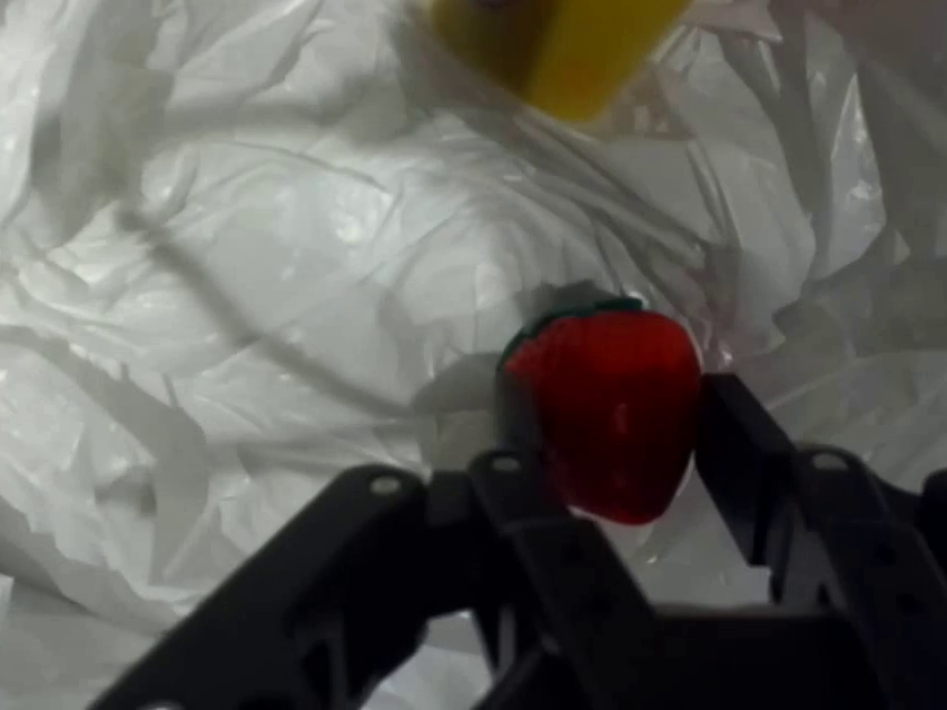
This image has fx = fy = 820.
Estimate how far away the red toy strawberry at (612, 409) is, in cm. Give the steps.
Physical size ≈ 3.8 cm
Opposite edges: (498, 390), (696, 423)
Apparent size = √((696 - 498)² + (423 - 390)²) = 201 px
Depth = focal length × physical size / apparent size = 820 × 3.8 / 201 = 15.5 cm
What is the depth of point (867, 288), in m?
0.17
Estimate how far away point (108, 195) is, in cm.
17.2
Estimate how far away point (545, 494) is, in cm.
11.7
